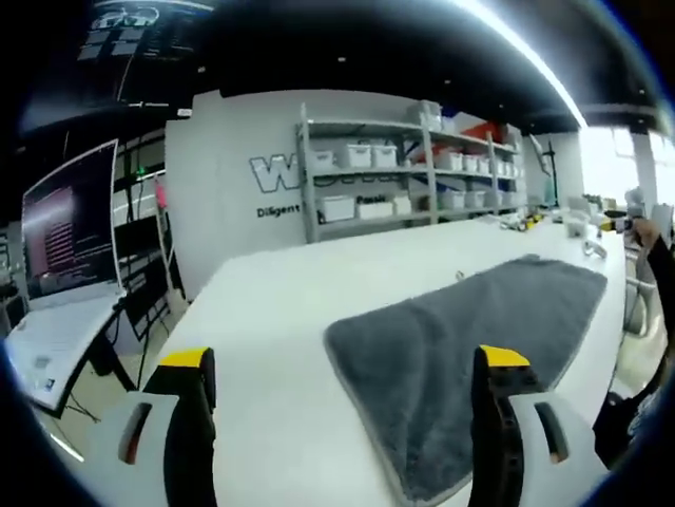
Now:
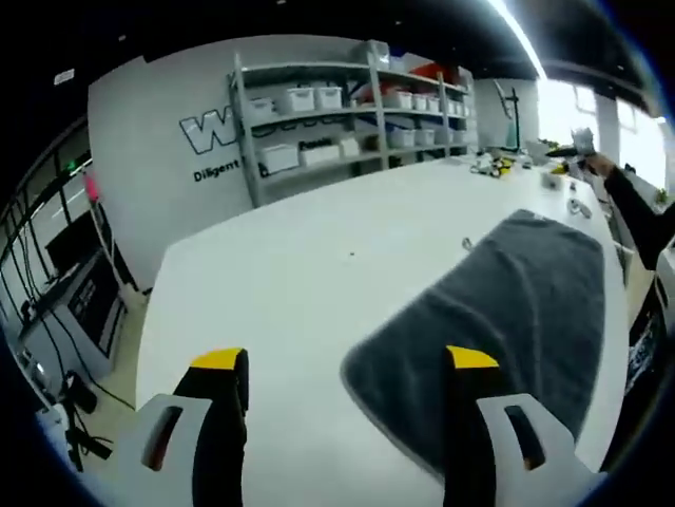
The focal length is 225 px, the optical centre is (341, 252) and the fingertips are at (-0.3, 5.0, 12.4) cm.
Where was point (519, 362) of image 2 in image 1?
[458, 359]
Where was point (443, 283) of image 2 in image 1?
[424, 295]
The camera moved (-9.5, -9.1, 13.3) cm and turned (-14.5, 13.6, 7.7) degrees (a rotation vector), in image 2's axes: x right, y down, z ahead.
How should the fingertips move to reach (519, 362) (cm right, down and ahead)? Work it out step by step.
In image 1: (458, 359)
Lens distortion: too large to triangulate
Estimated depth ≈ 17.5 cm
Right of the camera ≈ 20.7 cm
Down from the camera ≈ 12.8 cm
From the fingertips = (right, down, depth) − fingertips = (20.7, 12.8, 17.5) − (-0.3, 5.0, 12.4) = (21.0, 7.8, 5.1) cm
Would closing now pinch that exact spot? no
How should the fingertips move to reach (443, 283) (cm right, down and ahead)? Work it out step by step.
In image 1: (424, 295)
Lens distortion: small
Corrected for the turn = (424, 295) rotated by (14.5, -13.6, -7.7) degrees = (367, 229)
Disparity in x = 367 − 443 = -76 px
Pixels from centre = 367 − 341 = 26 px
Depth = (focal length × move right − pixels from centre × move ahead) / disparity = (225 × (-9.5) − 26 × 13.3) / (-76) = (-2137.5 − 345.8) / (-76) = -2483.3 / (-76) = 32.7 cm
Right of the camera ≈ 16.1 cm
Down from the camera ≈ 5.0 cm
From the fingertips = (right, down, depth) − fingertips = (16.1, 5.0, 32.7) − (-0.3, 5.0, 12.4) = (16.4, 0.0, 20.3) cm
Would closing now pinch that exact spot? no
